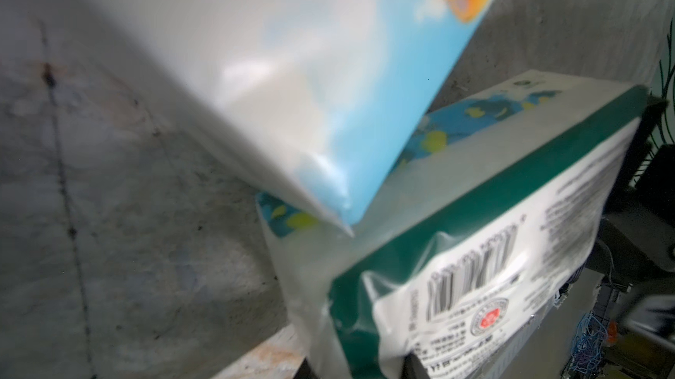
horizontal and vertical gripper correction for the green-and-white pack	Right: 3.4 cm and up: 5.2 cm
